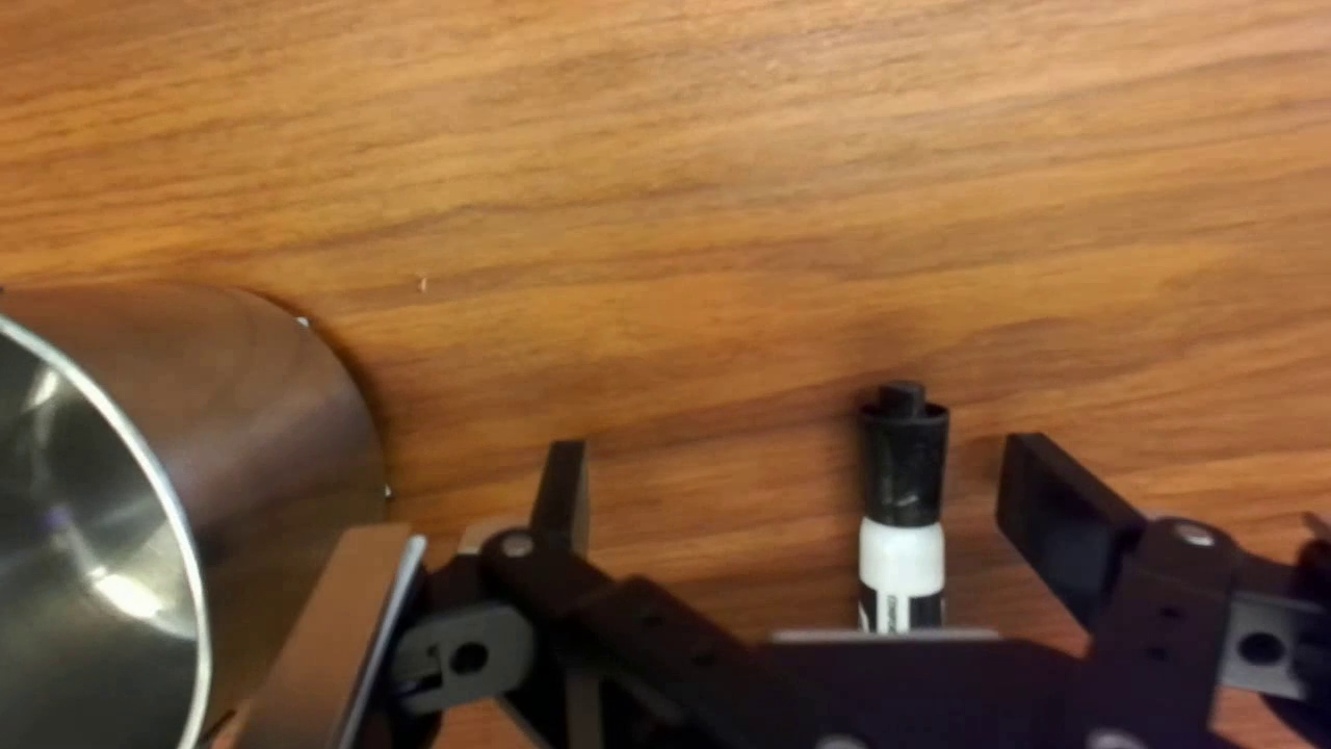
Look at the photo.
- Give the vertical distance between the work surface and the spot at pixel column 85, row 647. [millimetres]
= 22
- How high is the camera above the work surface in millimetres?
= 173
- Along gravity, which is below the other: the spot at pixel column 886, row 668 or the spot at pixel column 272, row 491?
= spot at pixel column 272, row 491
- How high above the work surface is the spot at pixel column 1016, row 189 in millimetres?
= 0
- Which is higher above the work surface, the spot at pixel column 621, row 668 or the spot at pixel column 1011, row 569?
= spot at pixel column 621, row 668
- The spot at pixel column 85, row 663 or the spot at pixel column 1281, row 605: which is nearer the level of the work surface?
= spot at pixel column 85, row 663
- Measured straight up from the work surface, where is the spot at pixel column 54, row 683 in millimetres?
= 34
